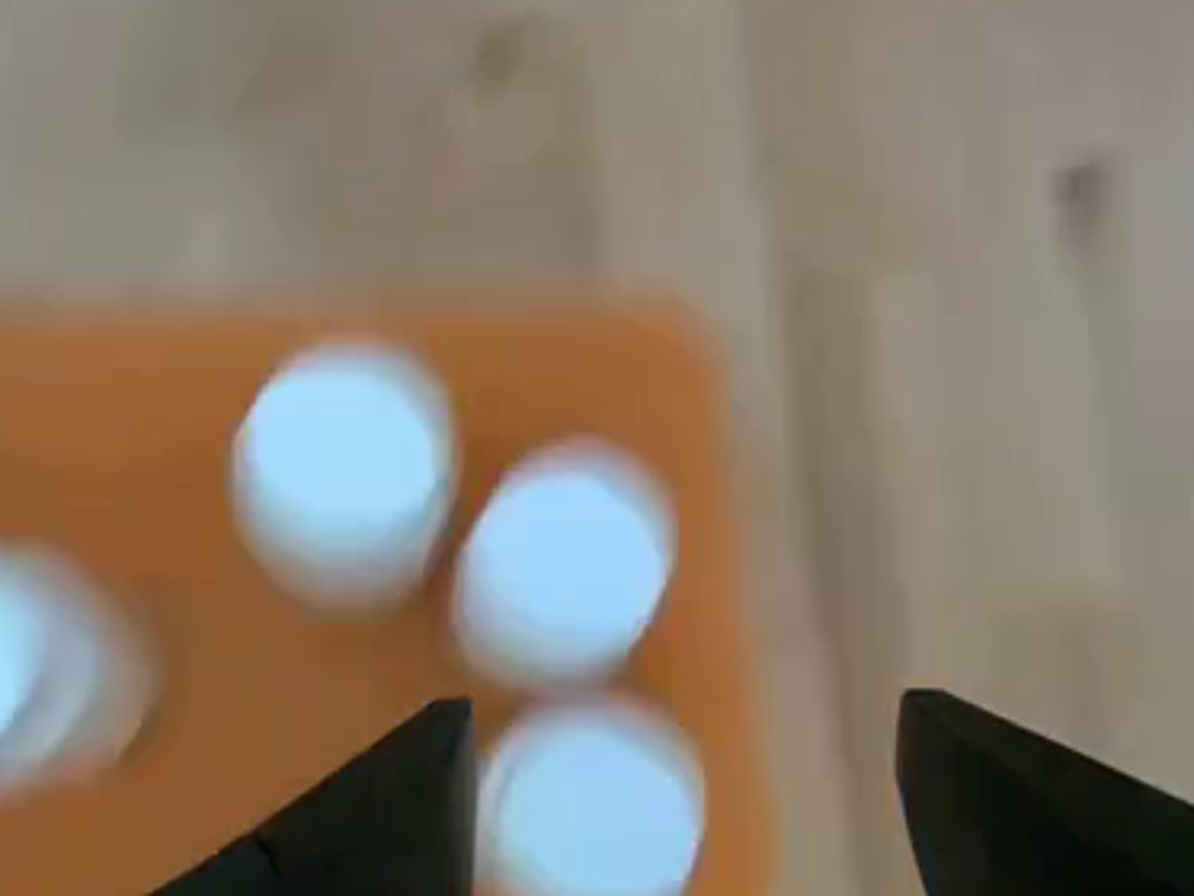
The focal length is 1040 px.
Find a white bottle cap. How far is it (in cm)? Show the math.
Pixel: (344, 440)
Edges: (232, 473), (452, 473)
Apparent span = 452 - 232 = 220 px
Actual span ~ 3.7 cm
Depth = focal length * actual span / apparent span = 1040 * 3.7 / 220 = 17.5 cm
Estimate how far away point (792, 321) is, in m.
0.27
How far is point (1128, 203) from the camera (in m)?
0.29
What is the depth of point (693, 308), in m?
0.27
